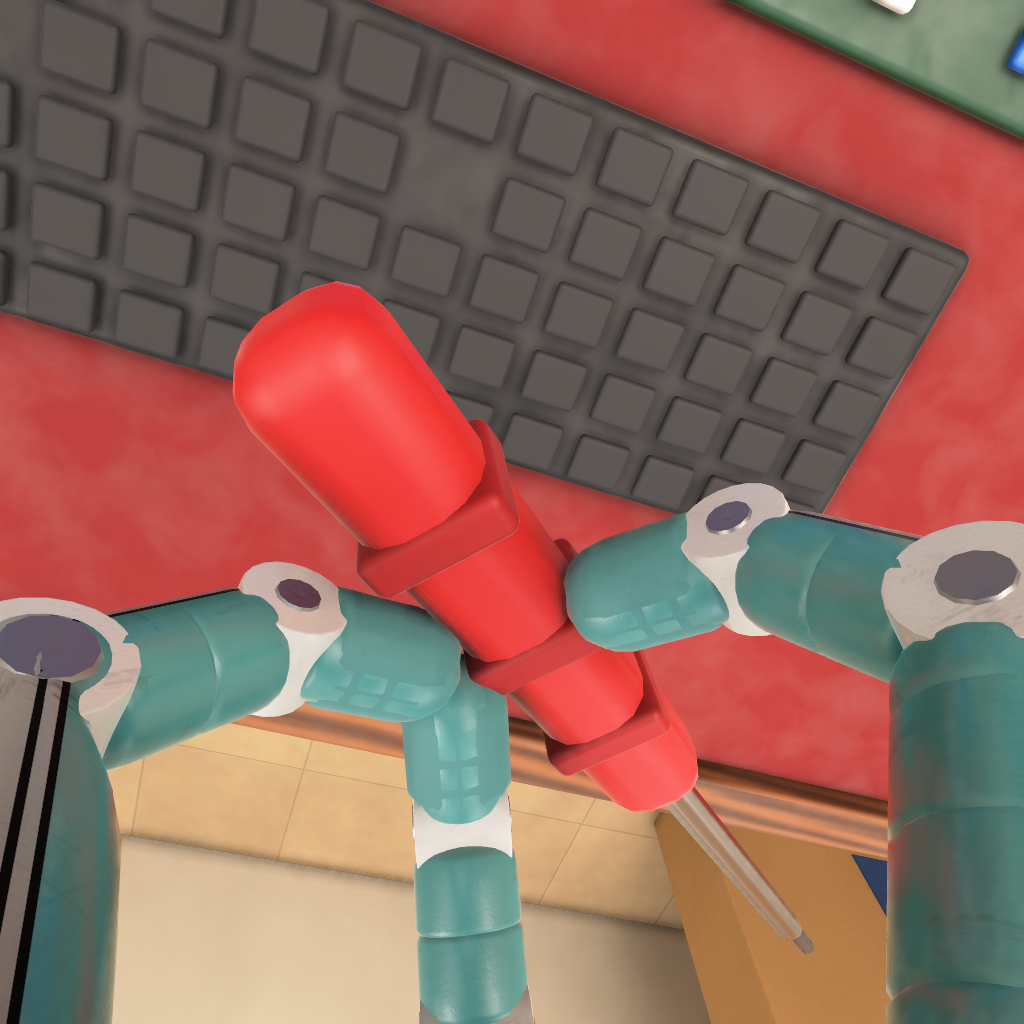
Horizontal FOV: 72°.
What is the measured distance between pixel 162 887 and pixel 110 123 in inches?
64.89

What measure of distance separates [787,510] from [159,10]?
36.7 cm

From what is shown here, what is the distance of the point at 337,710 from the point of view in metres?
0.106

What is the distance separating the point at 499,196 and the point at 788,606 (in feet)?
1.067

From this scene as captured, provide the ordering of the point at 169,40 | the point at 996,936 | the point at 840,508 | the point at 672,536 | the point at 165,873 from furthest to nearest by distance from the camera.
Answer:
the point at 165,873
the point at 840,508
the point at 169,40
the point at 672,536
the point at 996,936

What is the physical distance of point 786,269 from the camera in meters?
0.383

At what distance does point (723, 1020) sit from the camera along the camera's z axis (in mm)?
1251

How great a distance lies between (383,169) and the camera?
0.344 meters

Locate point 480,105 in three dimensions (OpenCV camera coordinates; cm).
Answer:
(-1.5, -19.5, 33.5)

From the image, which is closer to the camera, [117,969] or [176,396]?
[176,396]

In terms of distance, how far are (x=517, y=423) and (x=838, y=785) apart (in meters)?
0.442

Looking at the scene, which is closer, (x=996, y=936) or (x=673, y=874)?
(x=996, y=936)

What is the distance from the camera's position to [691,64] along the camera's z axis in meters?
0.359

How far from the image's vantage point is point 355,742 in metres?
0.520

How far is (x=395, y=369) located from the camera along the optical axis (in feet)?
0.277

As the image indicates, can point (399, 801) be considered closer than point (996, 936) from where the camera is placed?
No

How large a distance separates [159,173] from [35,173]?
0.202ft

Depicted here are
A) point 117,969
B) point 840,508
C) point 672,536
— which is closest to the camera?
point 672,536

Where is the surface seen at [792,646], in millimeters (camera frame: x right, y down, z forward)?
(213, 102, 529)

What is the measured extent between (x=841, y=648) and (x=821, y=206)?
1.186 ft

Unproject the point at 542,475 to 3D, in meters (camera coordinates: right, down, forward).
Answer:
(0.020, -0.024, 0.455)

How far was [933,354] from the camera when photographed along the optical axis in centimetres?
43.5

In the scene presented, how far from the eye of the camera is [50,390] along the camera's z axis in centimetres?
41.1
